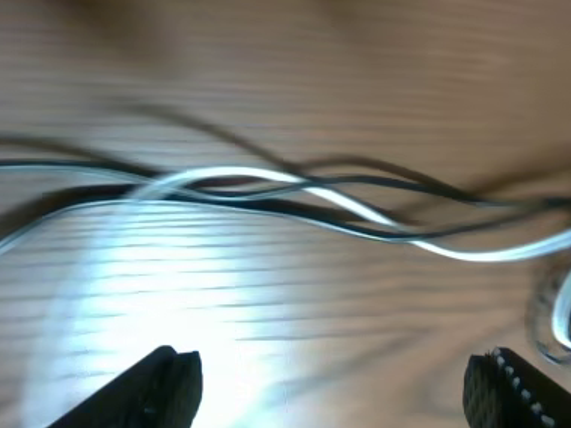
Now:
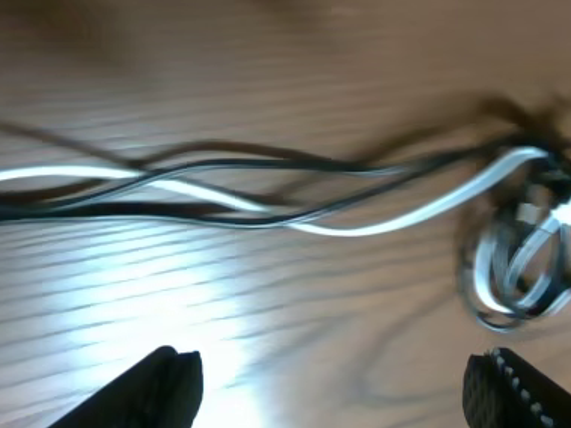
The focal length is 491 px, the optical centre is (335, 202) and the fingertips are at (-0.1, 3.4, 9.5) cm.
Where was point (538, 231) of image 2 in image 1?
out of view
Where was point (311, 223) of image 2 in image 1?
[430, 243]
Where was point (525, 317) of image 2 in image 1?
out of view
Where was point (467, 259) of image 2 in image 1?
[542, 294]
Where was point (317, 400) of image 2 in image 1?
[387, 403]
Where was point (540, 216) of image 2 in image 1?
out of view
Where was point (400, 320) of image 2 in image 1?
[473, 339]
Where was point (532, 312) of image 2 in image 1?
out of view
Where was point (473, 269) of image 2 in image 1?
[552, 304]
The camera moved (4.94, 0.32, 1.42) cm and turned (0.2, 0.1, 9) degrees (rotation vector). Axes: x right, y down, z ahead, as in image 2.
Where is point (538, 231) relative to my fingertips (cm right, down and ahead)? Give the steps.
In image 1: out of view, so can't triangulate
Depth by eye: about 24.3 cm
Right of the camera = (x - centre x) * depth / focal length = (538 - 335) * 24.3 / 491 = 10.0 cm
Down from the camera = (y - centre y) * depth / focal length = (231 - 202) * 24.3 / 491 = 1.4 cm
From the fingertips = (right, down, depth) - fingertips = (10.0, 1.4, 24.3) - (-0.1, 3.4, 9.5) = (10.1, -2.0, 14.8) cm
Between the fingers? no
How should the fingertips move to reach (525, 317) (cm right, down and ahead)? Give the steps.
In image 1: out of view, so can't triangulate
Depth by eye: about 26.9 cm
Right of the camera = (x - centre x) * depth / focal length = (525 - 335) * 26.9 / 491 = 10.4 cm
Down from the camera = (y - centre y) * depth / focal length = (317 - 202) * 26.9 / 491 = 6.3 cm
From the fingertips = (right, down, depth) - fingertips = (10.4, 6.3, 26.9) - (-0.1, 3.4, 9.5) = (10.5, 2.9, 17.4) cm
Between the fingers? no
